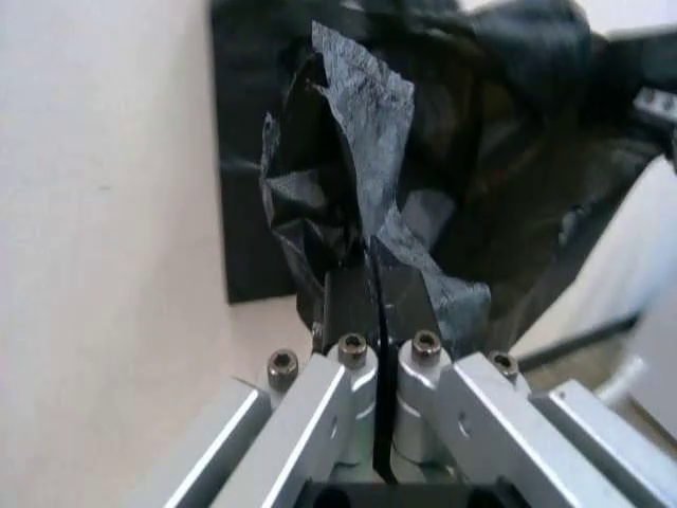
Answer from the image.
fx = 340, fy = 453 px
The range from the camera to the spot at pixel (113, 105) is 0.328 m.
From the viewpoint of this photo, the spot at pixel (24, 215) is 0.337 m away.
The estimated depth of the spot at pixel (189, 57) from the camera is 0.337 m.
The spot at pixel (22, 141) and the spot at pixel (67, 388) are 0.247 m apart.
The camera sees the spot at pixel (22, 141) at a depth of 0.312 m.
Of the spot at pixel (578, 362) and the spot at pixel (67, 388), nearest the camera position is the spot at pixel (67, 388).
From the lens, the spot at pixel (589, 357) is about 1.001 m away.
